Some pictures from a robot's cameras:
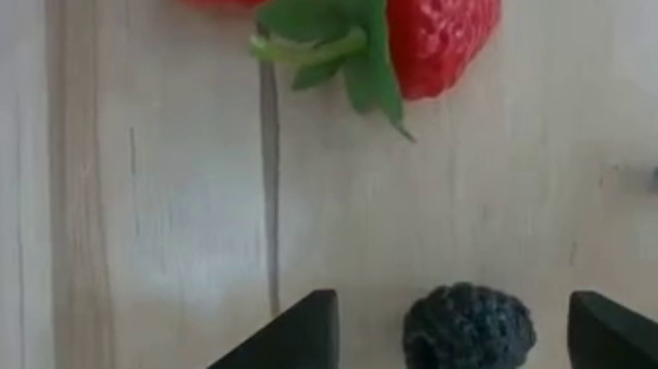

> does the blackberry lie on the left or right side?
right
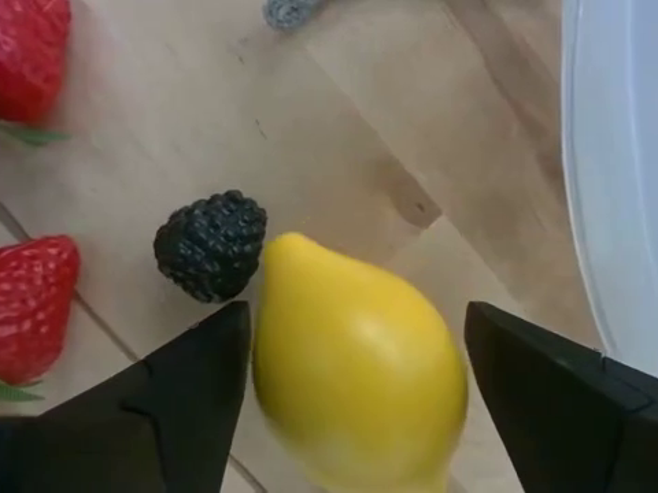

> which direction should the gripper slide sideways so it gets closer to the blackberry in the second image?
left
